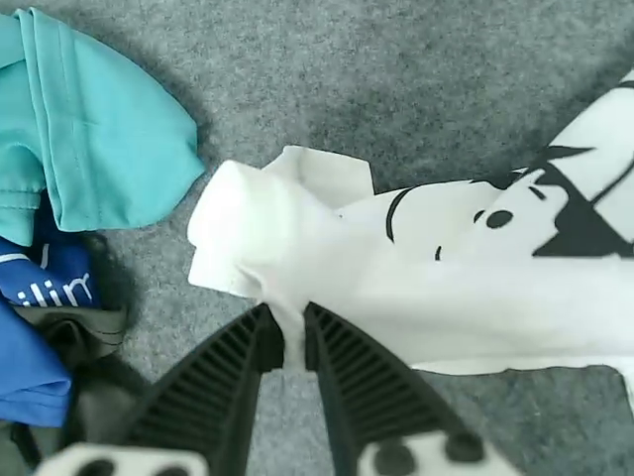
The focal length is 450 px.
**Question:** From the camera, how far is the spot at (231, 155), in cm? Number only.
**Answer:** 24.9

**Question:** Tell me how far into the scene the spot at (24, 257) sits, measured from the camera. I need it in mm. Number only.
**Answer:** 220

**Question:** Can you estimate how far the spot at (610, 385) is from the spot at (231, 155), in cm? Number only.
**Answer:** 22.7

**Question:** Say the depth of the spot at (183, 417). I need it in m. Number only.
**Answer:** 0.085

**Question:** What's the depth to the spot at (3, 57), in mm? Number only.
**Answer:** 218

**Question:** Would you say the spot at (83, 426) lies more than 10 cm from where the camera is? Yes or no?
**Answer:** yes

